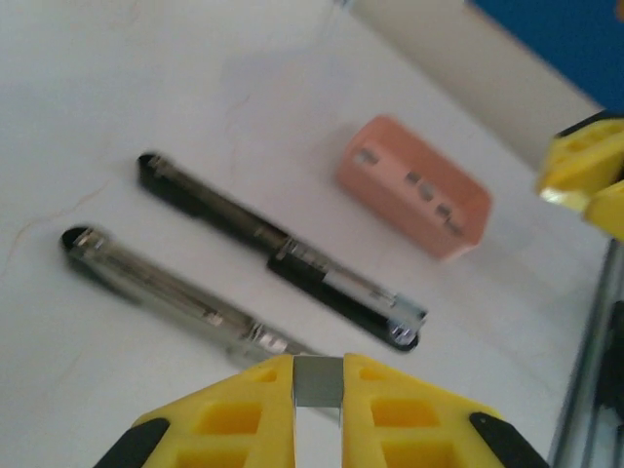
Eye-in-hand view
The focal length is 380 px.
Out of the spot at pixel (71,406) and the short grey staple strip located at (317,382), which one is the farther away? Use a full sentence.
=> Comparing the short grey staple strip located at (317,382) and the spot at pixel (71,406), the more distant object is the spot at pixel (71,406).
Give me the range from the camera to the spot at pixel (370,243). Round it. Use a full sentence.
=> As far as I can tell, the spot at pixel (370,243) is 0.41 m from the camera.
In this picture, how far from the camera is the spot at pixel (603,142)? Round it. Use a full sentence.
=> Relative to the camera, the spot at pixel (603,142) sits at a depth of 0.20 m.
I'd like the distance from the camera to the spot at pixel (124,391). Round it. Use a full sentence.
=> Relative to the camera, the spot at pixel (124,391) sits at a depth of 0.24 m.
Is the spot at pixel (608,412) in front of the spot at pixel (371,353), as seen from the camera? Write 1 for yes and 0 for no.
=> 0
What's the depth of the spot at pixel (497,394) in this frame? Round it. Use a full sentence.
=> The estimated depth of the spot at pixel (497,394) from the camera is 0.35 m.
Judging from the image, how far is the short grey staple strip located at (317,382) from the spot at pixel (497,394)? Round it. Use a full sentence.
=> The distance of the short grey staple strip located at (317,382) from the spot at pixel (497,394) is about 0.33 m.
